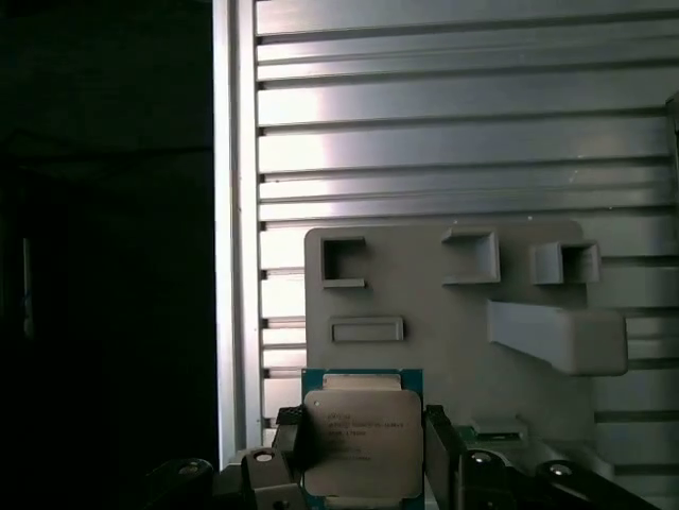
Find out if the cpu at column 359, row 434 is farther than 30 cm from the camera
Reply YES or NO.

NO

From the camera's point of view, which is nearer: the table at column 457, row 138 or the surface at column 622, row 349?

the surface at column 622, row 349

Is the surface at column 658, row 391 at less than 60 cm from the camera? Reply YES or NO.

YES

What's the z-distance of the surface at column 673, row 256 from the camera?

32.7 cm

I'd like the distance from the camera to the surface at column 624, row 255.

32.9 cm

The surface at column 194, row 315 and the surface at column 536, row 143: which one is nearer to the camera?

the surface at column 536, row 143

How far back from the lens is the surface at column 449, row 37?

34.7 cm

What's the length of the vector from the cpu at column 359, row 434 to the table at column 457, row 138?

26.7 cm

